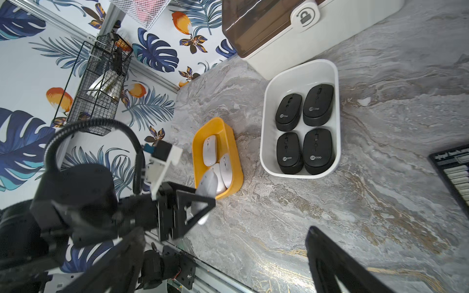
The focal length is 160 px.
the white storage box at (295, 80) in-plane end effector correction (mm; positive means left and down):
[-172, -34]
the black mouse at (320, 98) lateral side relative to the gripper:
right
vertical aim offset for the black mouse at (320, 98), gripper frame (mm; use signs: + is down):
-7
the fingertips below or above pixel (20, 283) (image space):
above
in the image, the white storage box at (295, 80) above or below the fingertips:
above
